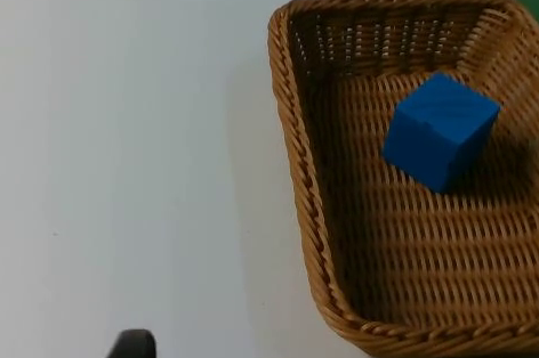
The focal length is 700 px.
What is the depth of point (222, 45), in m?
0.62
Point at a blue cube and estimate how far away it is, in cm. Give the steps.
Pixel: (442, 124)
Edges: (409, 174), (466, 87)
Size in the image = sqrt((466 - 409)^2 + (174 - 87)^2) = 104 px
Actual size: about 6.9 cm
Depth = focal length * actual size / size in the image = 700 * 6.9 / 104 = 46.4 cm
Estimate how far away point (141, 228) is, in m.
0.49
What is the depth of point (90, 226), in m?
0.49
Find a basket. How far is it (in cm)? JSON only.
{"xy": [421, 274], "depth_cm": 45.0}
